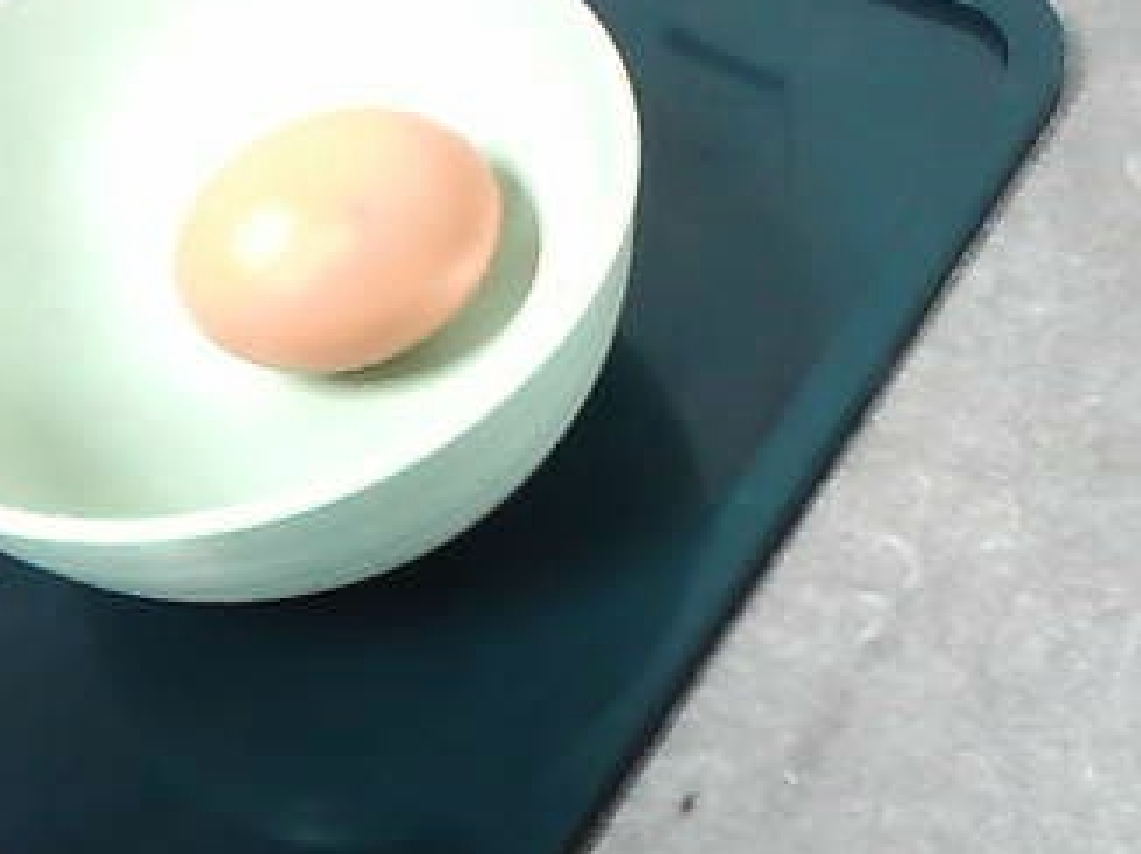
The Euclidean distance from the egg located at (341,239) to the dark tray located at (253,838) measures 101 mm.
The dark tray sits 259 mm from the camera.
The breadth of the egg is about 59 mm.
